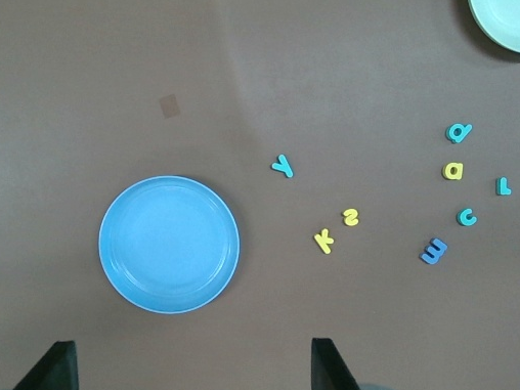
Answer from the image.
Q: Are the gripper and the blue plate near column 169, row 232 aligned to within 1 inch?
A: No.
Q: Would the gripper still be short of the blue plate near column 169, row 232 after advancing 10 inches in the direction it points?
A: Yes.
